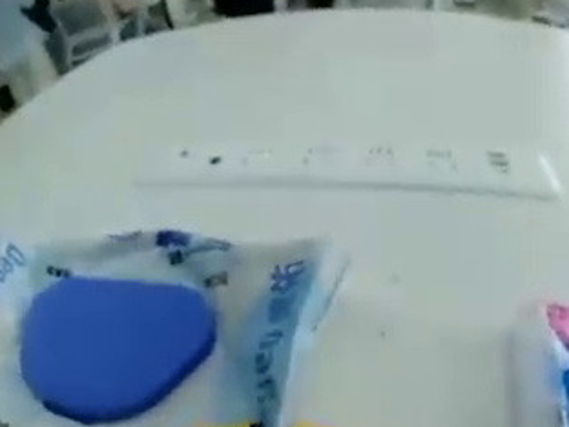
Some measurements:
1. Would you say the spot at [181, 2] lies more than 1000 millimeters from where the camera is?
Yes
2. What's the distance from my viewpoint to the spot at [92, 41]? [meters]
Maybe 2.293 meters.
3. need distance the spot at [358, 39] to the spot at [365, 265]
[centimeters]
They're about 41.6 centimeters apart.
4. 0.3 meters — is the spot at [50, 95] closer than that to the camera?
No
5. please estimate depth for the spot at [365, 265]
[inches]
7.0 inches or so.
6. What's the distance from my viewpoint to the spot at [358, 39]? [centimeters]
Roughly 49.2 centimeters.
